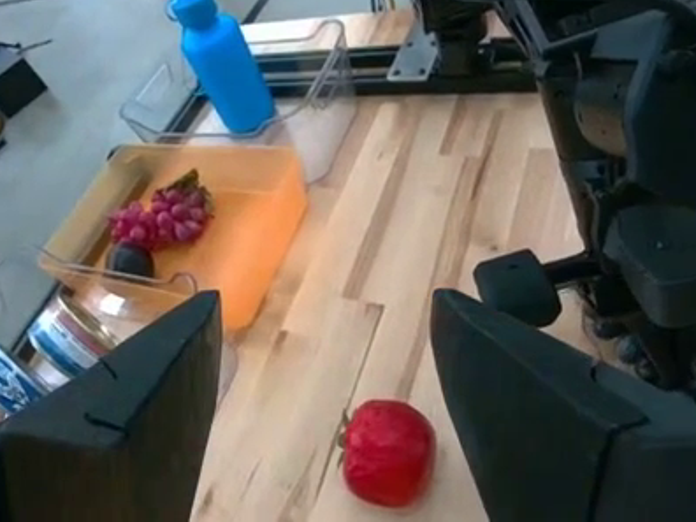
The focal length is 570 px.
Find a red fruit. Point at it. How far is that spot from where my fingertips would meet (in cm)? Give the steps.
Where the fingertips would meet: at (330, 310), depth ≈ 11.0 cm
Red fruit: at (387, 452), depth ≈ 36.2 cm
Ahead = object depth − fingertip depth = 36.2 − 11.0 = 25.2 cm
Right of the fingertips ≈ 6.0 cm
Down from the fingertips ≈ 13.6 cm
Straight-line distance = √(ahead² + right² + down²) = √(25.2² + 6.0² + 13.6²) = 29.3 cm
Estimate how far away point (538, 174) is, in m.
0.530
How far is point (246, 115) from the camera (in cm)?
71.7
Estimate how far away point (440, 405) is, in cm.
42.5
